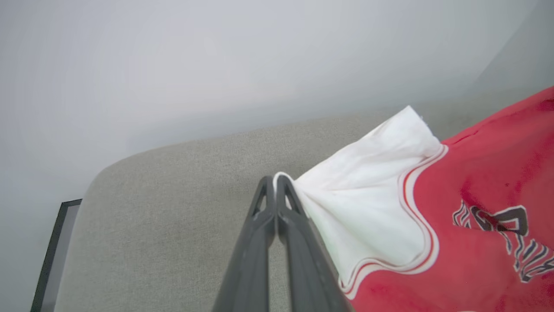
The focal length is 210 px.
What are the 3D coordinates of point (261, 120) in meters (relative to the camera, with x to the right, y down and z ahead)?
(-0.037, -0.077, 0.570)

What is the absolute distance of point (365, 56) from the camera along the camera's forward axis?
46.2 centimetres

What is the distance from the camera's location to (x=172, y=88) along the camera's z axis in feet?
1.52

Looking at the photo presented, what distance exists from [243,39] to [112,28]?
8.79 inches

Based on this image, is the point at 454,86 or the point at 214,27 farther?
the point at 454,86

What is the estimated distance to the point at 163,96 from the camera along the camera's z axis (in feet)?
1.56

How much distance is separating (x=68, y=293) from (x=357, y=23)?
2.075ft

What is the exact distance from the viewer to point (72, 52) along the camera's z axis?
0.37 metres

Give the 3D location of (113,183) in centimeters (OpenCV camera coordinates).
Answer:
(-28.5, 6.0, 36.7)

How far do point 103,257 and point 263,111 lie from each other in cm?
41.8

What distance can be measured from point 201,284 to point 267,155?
21.6 centimetres

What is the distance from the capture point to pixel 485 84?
1.879 ft

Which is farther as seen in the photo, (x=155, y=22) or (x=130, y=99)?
(x=130, y=99)

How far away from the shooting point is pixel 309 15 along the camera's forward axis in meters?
0.38

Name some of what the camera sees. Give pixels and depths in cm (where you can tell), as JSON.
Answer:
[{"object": "plain pale wall", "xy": [216, 65], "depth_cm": 43.5}, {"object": "dark strip", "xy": [49, 252]}]

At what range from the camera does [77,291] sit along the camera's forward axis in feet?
0.88

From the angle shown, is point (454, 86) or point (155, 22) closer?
point (155, 22)

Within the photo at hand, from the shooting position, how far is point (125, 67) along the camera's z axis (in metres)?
0.41
